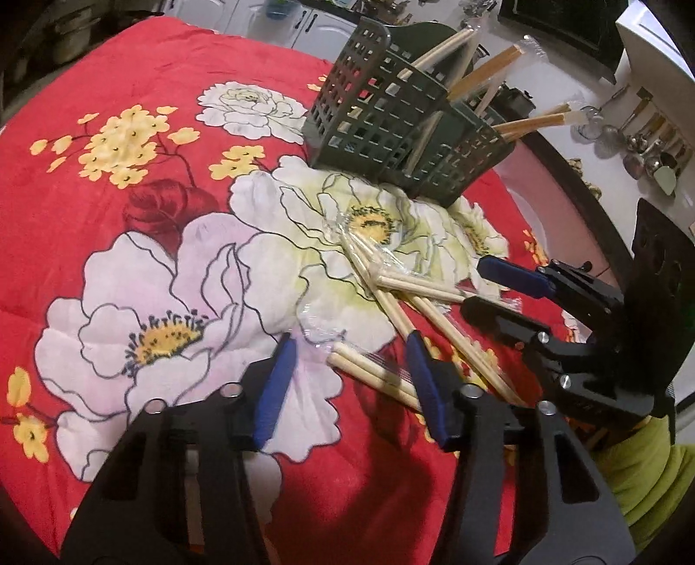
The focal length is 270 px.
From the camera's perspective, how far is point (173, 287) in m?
0.097

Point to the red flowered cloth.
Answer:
(130, 78)

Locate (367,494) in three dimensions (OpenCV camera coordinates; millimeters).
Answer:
(9, 96, 89)

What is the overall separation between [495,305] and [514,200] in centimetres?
53.1

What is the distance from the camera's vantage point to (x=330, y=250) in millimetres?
153

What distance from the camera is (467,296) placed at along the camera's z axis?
0.197m

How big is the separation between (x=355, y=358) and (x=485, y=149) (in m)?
0.226

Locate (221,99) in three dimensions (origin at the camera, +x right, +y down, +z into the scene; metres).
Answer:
(-0.112, -0.157, 0.180)

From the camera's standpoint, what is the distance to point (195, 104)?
0.163m

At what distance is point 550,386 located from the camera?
93 millimetres

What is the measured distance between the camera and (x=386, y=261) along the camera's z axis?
0.171 m

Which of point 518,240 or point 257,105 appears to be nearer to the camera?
point 257,105

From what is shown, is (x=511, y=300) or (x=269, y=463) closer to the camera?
(x=269, y=463)

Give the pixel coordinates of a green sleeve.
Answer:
(643, 474)

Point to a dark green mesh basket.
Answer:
(382, 126)

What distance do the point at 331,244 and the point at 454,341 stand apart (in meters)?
0.103

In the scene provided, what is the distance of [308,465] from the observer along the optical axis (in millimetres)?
87

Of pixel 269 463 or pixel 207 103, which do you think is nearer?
pixel 269 463

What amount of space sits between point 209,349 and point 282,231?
7.4cm

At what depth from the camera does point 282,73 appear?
0.269 meters
